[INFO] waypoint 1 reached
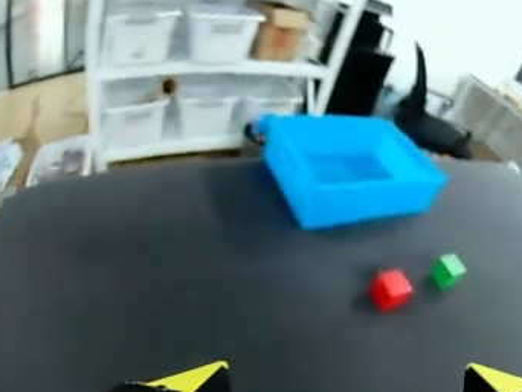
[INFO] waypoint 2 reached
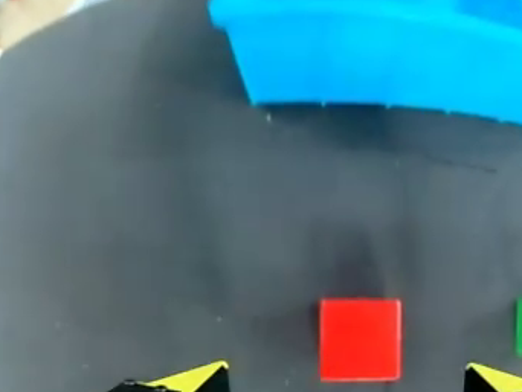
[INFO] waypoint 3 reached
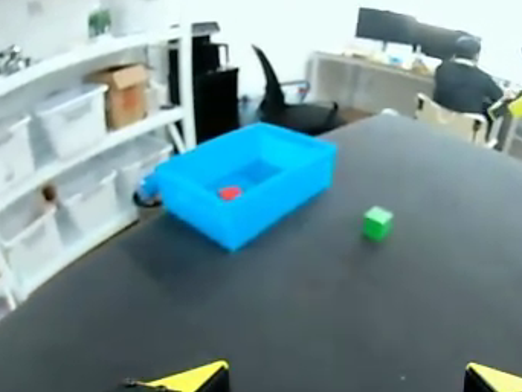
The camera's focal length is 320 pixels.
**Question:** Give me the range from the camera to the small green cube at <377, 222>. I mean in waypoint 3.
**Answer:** 39.3 centimetres

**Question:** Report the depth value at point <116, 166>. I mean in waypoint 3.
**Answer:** 153.8 centimetres

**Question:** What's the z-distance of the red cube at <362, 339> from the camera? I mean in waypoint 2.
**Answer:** 10.0 centimetres

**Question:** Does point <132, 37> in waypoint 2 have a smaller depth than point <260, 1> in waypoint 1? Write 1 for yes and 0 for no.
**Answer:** 1

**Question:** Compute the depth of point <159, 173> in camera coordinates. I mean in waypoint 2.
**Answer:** 16.9 centimetres

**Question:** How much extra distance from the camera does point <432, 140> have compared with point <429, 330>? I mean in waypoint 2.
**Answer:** 3.0 centimetres

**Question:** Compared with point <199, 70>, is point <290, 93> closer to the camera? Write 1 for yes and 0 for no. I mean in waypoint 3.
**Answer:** 0

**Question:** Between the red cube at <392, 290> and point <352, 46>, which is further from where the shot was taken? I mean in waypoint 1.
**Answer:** point <352, 46>

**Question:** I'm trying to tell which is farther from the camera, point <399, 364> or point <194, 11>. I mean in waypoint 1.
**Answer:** point <194, 11>

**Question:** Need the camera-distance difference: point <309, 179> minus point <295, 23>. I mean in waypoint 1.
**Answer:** -93.5 centimetres

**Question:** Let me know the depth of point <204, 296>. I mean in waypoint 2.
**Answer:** 14.4 centimetres

